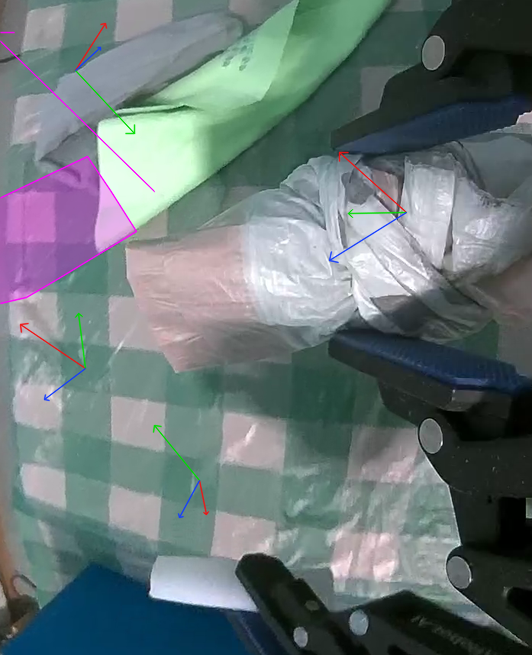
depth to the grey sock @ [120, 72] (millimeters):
196
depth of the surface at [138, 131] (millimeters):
210
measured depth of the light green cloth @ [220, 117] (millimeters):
210
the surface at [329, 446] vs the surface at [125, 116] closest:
surface at [125, 116]
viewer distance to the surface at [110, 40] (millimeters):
225
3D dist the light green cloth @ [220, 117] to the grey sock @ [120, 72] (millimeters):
55
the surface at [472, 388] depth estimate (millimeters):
75
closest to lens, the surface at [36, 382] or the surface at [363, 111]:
surface at [363, 111]
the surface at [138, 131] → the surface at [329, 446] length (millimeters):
187
